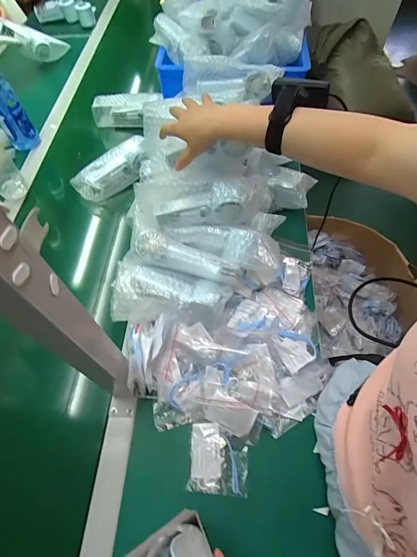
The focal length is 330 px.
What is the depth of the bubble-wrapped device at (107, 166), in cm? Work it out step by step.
Opposite edges: (72, 186), (143, 139)
Actual span: about 19.7 cm
Apparent span = sqrt((143 - 72)^2 + (186 - 139)^2) = 85 px
Depth = focal length * actual span / apparent span = 330 * 19.7 / 85 = 76.5 cm
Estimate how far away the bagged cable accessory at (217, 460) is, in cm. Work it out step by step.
Opposite edges: (216, 424), (216, 495)
Actual span: about 10.3 cm
Apparent span = 495 - 424 = 71 px
Depth = focal length * actual span / apparent span = 330 * 10.3 / 71 = 47.9 cm
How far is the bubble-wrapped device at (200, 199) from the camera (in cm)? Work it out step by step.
Opposite edges: (135, 206), (265, 200)
Actual span: about 21.2 cm
Apparent span = sqrt((265 - 135)^2 + (206 - 200)^2) = 130 px
Depth = focal length * actual span / apparent span = 330 * 21.2 / 130 = 53.8 cm
